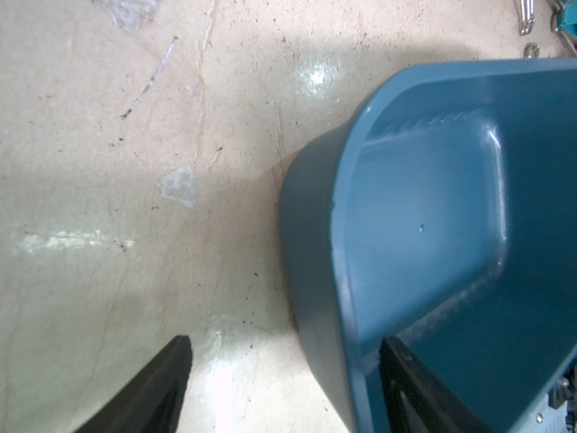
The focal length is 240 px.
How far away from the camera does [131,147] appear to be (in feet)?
0.327

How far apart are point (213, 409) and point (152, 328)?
4.9 cm

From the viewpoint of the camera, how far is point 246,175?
0.119 meters

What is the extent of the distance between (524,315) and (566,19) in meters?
0.286

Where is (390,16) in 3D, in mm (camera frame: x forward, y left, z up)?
(150, -65, 119)

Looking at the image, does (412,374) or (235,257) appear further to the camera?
(235,257)

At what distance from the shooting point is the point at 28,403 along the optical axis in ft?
0.295

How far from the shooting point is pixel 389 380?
88mm

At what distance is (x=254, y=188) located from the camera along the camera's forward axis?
0.121 metres

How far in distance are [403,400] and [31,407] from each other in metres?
0.132

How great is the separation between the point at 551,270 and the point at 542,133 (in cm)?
10.5

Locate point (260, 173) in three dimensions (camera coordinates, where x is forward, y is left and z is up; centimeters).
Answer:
(12.1, 1.4, 2.0)

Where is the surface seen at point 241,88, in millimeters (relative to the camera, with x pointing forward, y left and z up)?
(116, 22, 57)

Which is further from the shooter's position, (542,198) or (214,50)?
(542,198)

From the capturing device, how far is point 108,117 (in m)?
0.096

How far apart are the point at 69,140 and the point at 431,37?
0.714 feet

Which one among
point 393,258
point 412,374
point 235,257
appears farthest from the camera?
point 393,258

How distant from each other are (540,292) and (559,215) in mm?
61

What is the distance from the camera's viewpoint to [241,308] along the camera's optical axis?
0.396 feet

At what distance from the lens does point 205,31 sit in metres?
0.108

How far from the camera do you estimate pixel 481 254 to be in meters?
0.213

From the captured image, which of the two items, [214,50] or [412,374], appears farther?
[214,50]

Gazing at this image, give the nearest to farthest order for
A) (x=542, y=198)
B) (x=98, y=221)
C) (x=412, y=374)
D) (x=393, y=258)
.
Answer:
(x=412, y=374)
(x=98, y=221)
(x=393, y=258)
(x=542, y=198)
